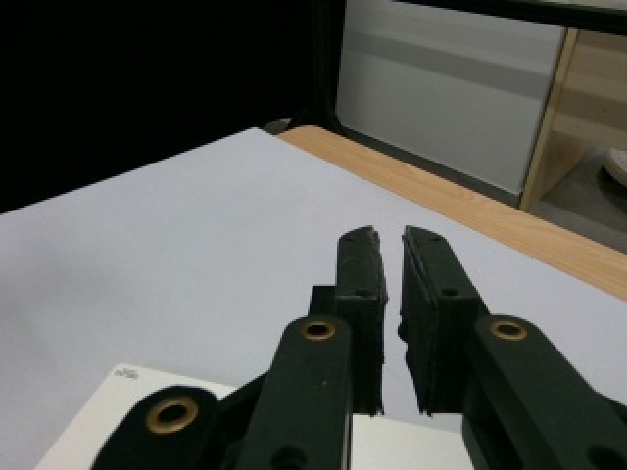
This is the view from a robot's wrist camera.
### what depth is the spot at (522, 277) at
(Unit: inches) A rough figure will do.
It's 13 in away.

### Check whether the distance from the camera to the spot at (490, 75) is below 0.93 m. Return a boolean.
False

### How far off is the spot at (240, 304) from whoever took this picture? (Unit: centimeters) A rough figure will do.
I'd say 33 cm.

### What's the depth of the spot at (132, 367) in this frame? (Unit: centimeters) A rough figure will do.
It's about 26 cm away.

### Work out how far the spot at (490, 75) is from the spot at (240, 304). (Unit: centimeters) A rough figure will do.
Looks like 130 cm.

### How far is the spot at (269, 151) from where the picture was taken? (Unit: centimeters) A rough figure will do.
54 cm.

